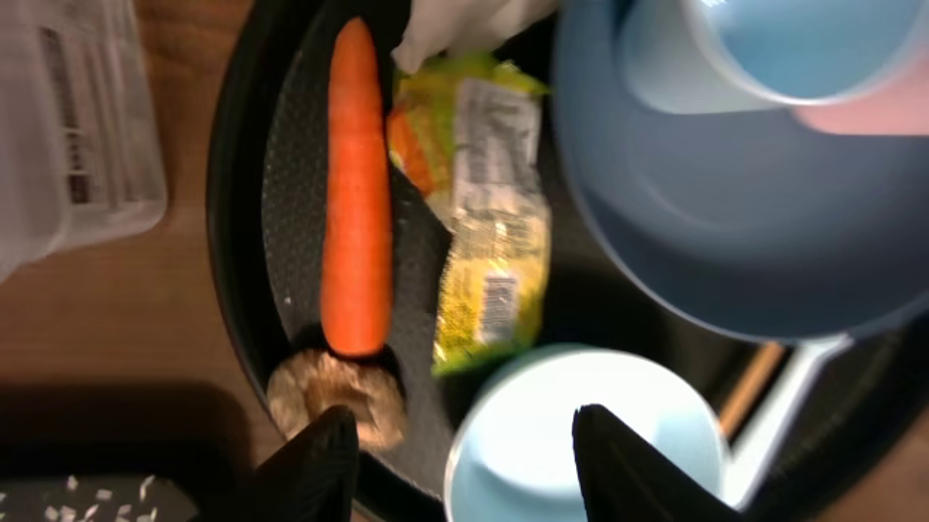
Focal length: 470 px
The way the orange carrot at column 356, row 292 must go, vertically in the frame, to land at the round black tray at column 266, row 203 is up.
Horizontal direction the orange carrot must be moved in the image to align with the gripper: right.
From the round black tray at column 266, row 203, the jaws are off to the right as seen in the photo.
